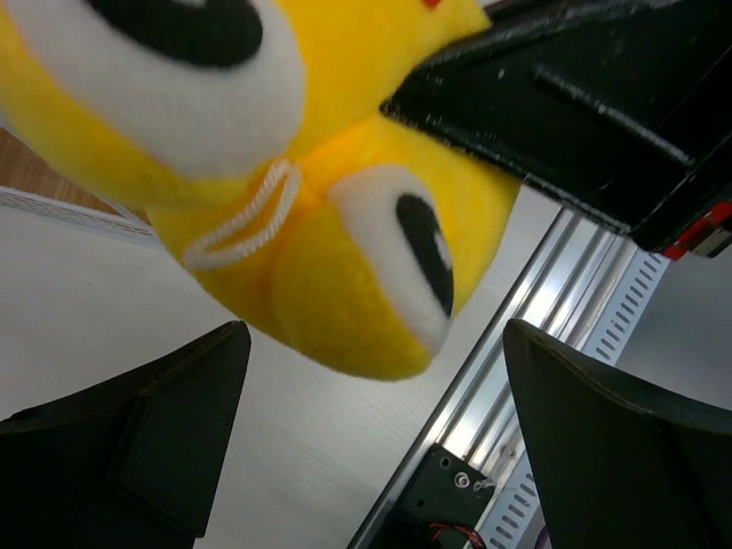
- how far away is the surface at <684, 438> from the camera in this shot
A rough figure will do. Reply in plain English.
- About 62 millimetres.
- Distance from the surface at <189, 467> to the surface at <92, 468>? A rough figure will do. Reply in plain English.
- Just about 38 millimetres.
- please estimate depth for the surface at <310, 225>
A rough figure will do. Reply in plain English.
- 82 millimetres from the camera.
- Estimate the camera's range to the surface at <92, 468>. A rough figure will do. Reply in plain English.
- Roughly 69 millimetres.
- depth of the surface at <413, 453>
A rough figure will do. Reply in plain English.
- Somewhere near 397 millimetres.
